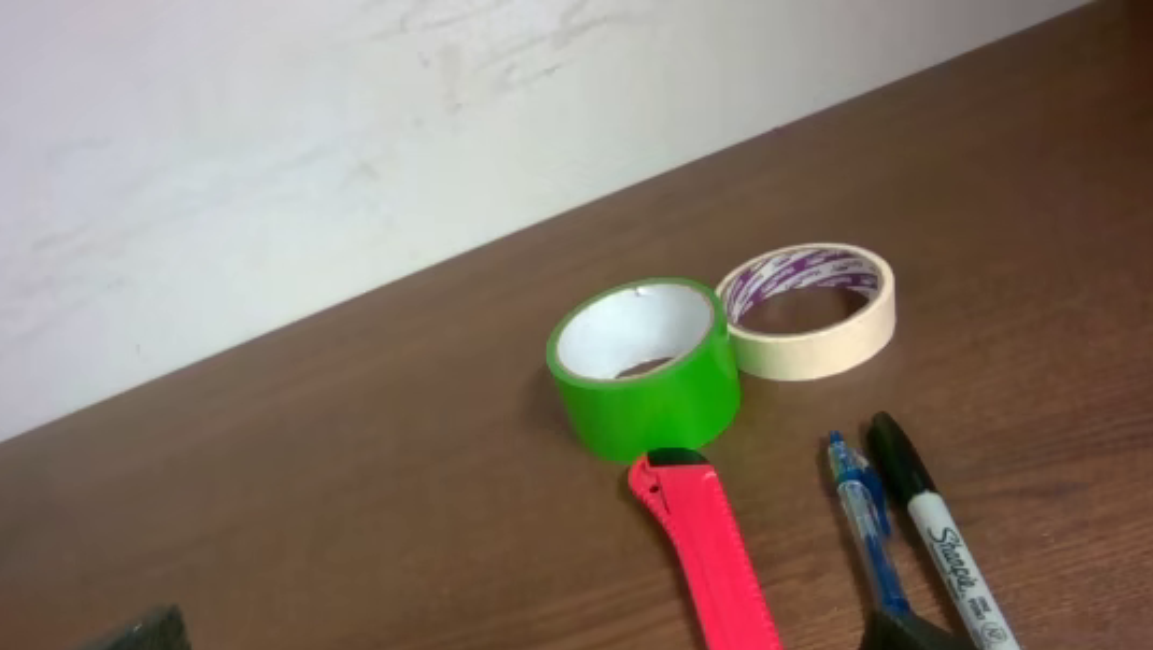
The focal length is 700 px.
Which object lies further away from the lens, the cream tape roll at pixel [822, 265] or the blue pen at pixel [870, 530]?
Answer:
cream tape roll
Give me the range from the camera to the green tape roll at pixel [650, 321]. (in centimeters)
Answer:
37.8
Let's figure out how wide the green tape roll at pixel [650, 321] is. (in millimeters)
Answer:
81
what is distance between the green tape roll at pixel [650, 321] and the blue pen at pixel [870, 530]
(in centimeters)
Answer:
15.9
